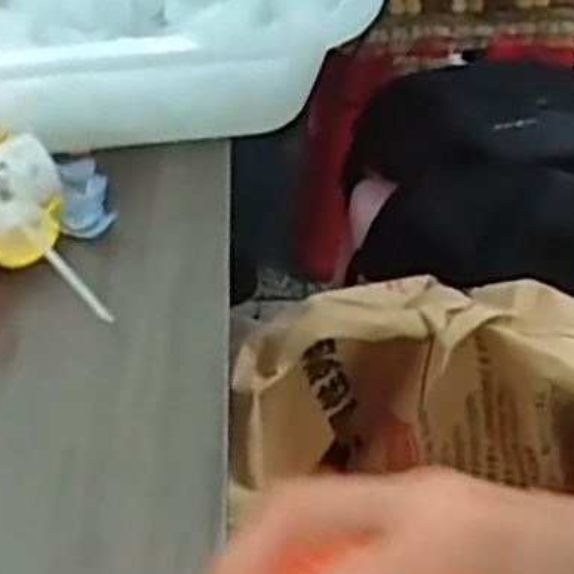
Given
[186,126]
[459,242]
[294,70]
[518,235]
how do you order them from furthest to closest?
[459,242] → [518,235] → [186,126] → [294,70]

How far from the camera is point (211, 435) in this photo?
1.401 feet

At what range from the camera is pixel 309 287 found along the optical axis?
52.92 inches

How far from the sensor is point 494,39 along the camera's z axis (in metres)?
1.075

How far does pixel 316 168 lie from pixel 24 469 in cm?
94.6

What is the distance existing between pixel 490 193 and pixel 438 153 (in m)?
0.058

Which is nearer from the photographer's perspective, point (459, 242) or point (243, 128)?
point (243, 128)

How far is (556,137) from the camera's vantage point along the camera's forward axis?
92.0cm

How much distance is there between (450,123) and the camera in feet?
2.991

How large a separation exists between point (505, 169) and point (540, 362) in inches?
9.78

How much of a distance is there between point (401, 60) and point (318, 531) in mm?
856

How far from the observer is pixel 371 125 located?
913 millimetres

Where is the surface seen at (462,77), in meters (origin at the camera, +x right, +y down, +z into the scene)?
(0.159, -0.191, 0.921)

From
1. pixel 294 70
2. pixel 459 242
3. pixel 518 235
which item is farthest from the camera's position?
pixel 459 242

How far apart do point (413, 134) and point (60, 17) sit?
1.500 ft

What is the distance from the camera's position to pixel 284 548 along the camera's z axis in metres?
0.306

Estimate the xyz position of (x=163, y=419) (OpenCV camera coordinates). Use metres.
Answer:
(-0.051, 0.054, 0.429)

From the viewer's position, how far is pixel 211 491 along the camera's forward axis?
1.346 feet

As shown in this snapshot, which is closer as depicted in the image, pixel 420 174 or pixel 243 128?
pixel 243 128

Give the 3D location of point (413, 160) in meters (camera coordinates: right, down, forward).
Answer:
(0.112, -0.112, 0.903)

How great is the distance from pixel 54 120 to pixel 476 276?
1.249ft

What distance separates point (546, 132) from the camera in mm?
919
